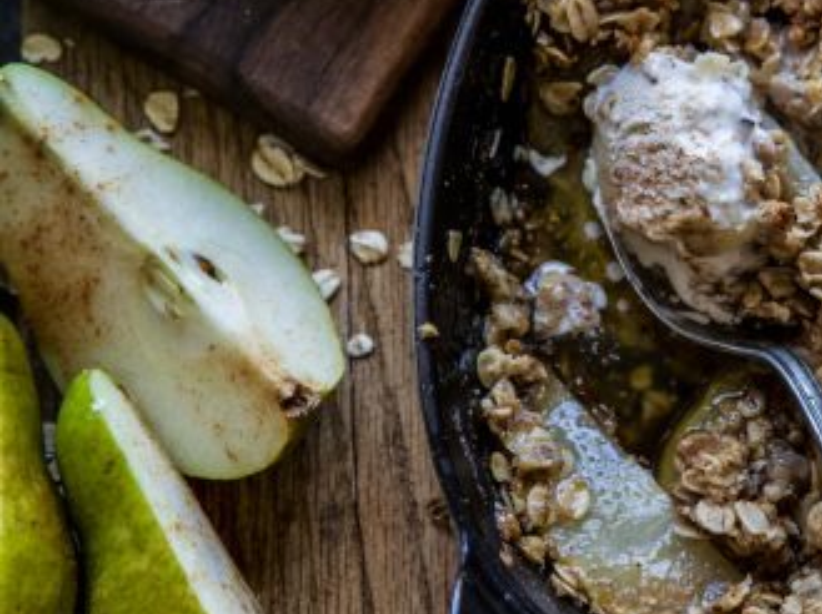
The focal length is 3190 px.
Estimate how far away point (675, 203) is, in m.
0.644
